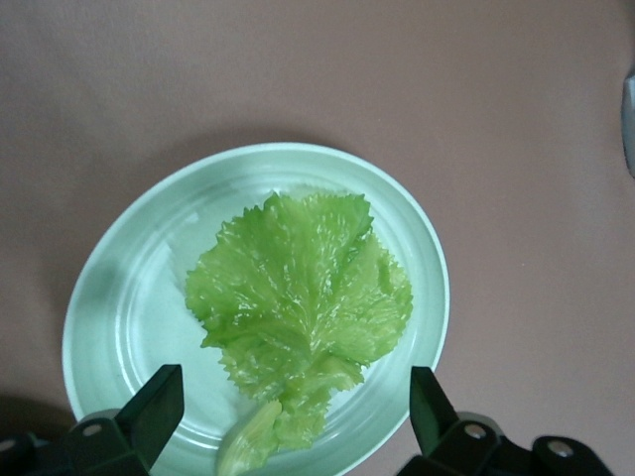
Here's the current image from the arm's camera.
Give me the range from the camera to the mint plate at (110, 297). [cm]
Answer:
17 cm
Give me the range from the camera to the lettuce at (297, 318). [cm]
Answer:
21 cm
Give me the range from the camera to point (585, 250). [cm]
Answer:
31 cm
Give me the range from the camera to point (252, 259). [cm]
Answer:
19 cm
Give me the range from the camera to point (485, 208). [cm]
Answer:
26 cm
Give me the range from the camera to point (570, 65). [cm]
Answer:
26 cm
